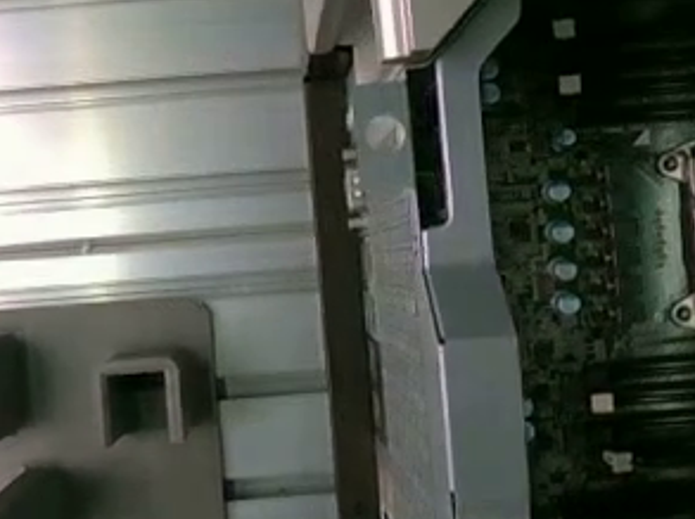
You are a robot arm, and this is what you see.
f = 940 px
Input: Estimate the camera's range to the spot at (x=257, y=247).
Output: 0.366 m
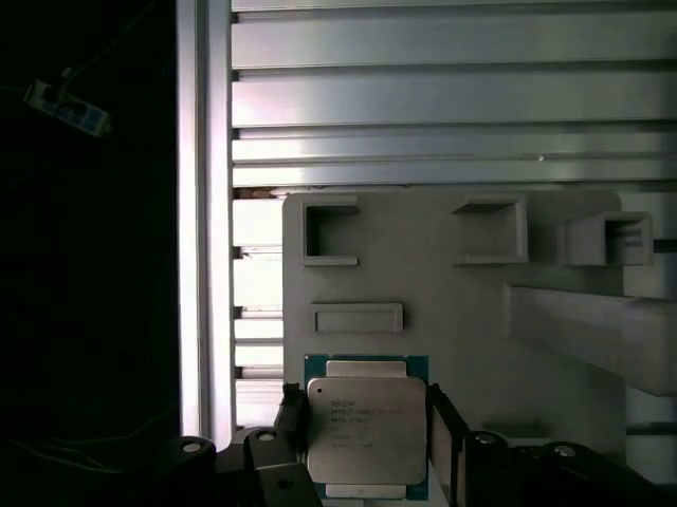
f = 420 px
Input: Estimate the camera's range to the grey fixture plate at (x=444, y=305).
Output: 0.267 m
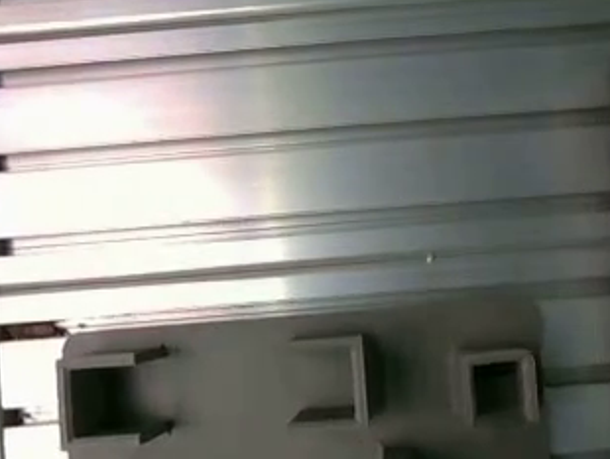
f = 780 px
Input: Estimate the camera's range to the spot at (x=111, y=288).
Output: 0.374 m
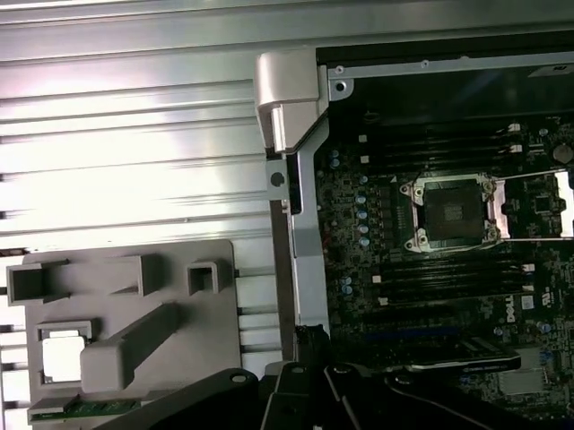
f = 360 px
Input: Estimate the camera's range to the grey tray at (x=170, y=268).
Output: 0.365 m
